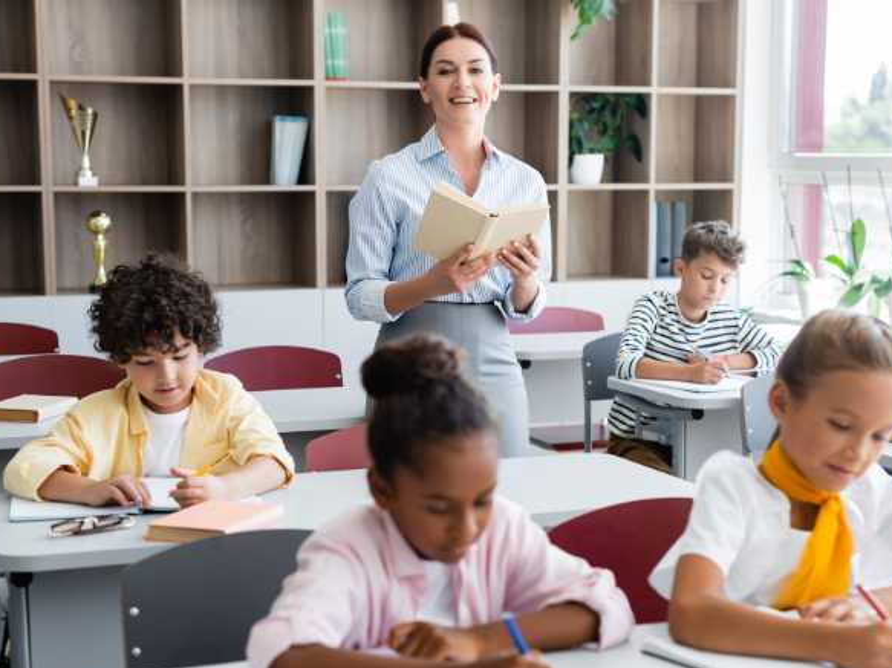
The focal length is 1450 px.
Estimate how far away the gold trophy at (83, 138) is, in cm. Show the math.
Endpoints: (76, 98), (93, 187)
Actual span ≈ 33.9 cm
Span in pixels = √((93 - 76)² + (187 - 98)²) = 91 px
Distance from the camera = focal length · actual span / span in pixels = 1450 · 33.9 / 91 = 540.2 cm
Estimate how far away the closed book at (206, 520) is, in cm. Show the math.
Endpoints: (146, 530), (282, 507)
Actual span ≈ 21.9 cm
Span in pixels = √((282 - 146)² + (530 - 507)²) = 138 px
Distance from the camera = focal length · actual span / span in pixels = 1450 · 21.9 / 138 = 230.1 cm
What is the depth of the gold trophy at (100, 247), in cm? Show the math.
Endpoints: (98, 210), (98, 290)
Actual span ≈ 30.2 cm
Span in pixels = 290 - 210 = 80 px
Distance from the camera = focal length · actual span / span in pixels = 1450 · 30.2 / 80 = 547.4 cm
